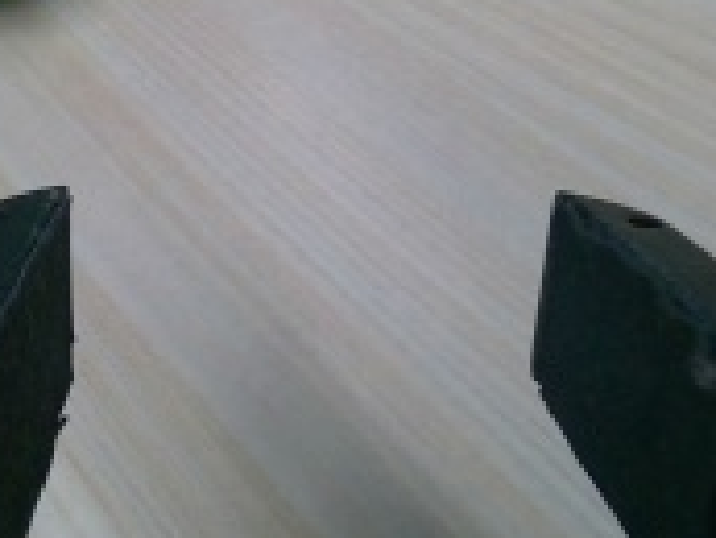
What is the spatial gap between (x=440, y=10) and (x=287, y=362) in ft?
0.278

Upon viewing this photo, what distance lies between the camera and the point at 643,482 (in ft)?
0.286

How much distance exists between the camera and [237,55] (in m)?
0.190

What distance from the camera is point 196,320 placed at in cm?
16.2

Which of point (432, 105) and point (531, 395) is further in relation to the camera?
point (432, 105)

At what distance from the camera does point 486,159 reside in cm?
17.4

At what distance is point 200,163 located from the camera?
17.7 cm

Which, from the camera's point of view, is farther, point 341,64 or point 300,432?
point 341,64

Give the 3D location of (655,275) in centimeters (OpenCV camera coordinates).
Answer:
(2.6, 0.0, 8.4)

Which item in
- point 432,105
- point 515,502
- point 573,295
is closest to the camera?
point 573,295

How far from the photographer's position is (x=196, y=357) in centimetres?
15.8

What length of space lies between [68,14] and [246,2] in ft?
0.139

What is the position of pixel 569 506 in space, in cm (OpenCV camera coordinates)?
(3.1, 3.5, 14.5)

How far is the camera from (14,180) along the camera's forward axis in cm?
17.8

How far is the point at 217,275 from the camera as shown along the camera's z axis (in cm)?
16.6

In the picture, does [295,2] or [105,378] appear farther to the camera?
[295,2]

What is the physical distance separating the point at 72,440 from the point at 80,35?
0.095m

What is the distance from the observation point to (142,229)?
0.171 meters

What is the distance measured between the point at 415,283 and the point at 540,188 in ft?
0.098

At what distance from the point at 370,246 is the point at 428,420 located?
1.31 inches

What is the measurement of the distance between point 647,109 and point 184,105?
91 millimetres

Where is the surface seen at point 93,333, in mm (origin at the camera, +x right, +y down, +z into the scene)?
(-49, 12, 161)

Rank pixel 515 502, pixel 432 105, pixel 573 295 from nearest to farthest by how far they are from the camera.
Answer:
pixel 573 295 → pixel 515 502 → pixel 432 105
